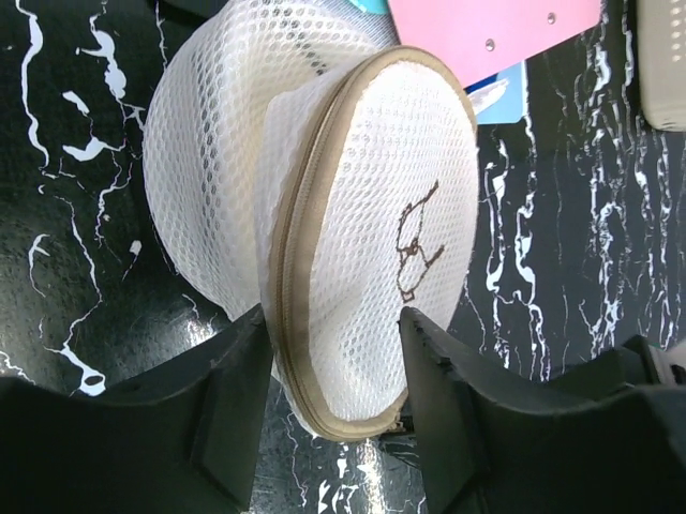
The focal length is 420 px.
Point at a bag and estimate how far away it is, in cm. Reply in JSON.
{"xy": [311, 166], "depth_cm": 12.8}
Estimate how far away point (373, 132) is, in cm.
14.3
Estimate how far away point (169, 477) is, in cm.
6.5
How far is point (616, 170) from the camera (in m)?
0.434
